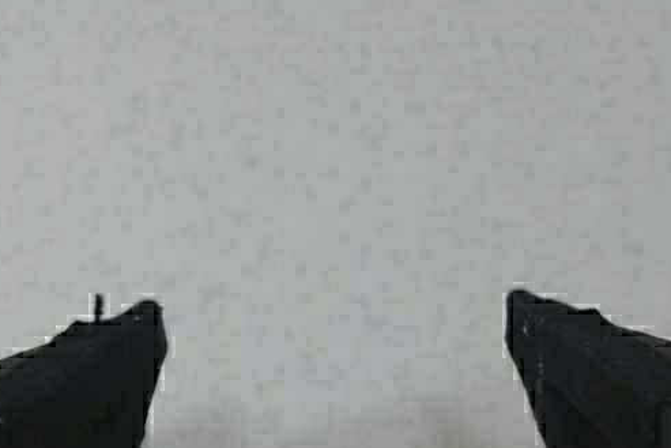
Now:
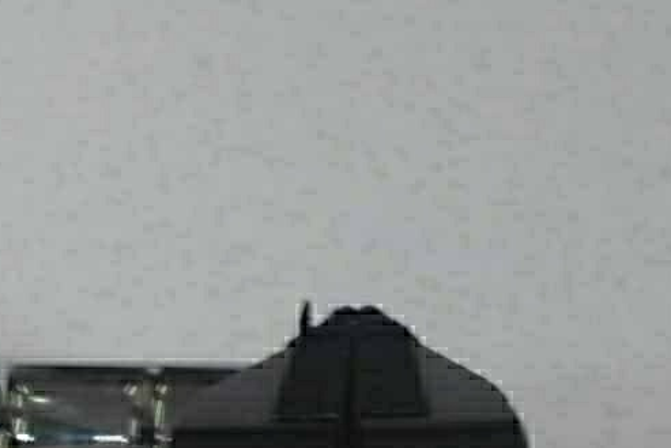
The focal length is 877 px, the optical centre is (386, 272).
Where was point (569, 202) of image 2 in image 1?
[381, 216]
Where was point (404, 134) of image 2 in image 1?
[217, 173]
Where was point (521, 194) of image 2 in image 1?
[335, 214]
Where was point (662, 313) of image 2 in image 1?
[480, 310]
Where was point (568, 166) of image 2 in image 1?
[377, 182]
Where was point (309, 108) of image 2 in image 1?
[122, 161]
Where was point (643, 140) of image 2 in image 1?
[448, 147]
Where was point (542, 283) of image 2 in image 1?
[361, 298]
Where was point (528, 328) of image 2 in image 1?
[352, 344]
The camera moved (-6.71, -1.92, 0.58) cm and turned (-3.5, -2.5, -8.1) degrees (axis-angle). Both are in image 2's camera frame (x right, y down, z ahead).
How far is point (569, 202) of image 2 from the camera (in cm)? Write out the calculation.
In image 1: (381, 216)
Lens distortion: small
Corrected for the turn = (381, 216) rotated by (3.5, 2.5, 8.1) degrees = (431, 165)
Disparity in x = 431 - 569 = -138 px
Pixels from centre = 431 - 386 = 45 px
Depth = (focal length * move right - pixels from centre * move ahead) / disparity = (877 * (-6.71) - 45 * 0.58) / (-138) = (-5884.67 - 26.1) / (-138) = -5910.77 / (-138) = 42.8 cm
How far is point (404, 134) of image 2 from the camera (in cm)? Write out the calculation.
In image 1: (217, 173)
Lens distortion: small
Corrected for the turn = (217, 173) rotated by (3.5, 2.5, 8.1) degrees = (274, 99)
Disparity in x = 274 - 404 = -130 px
Pixels from centre = 274 - 386 = -112 px
Depth = (focal length * move right - pixels from centre * move ahead) / disparity = (877 * (-6.71) - (-112) * 0.58) / (-130) = (-5884.67 - (-64.96)) / (-130) = -5819.71 / (-130) = 44.8 cm
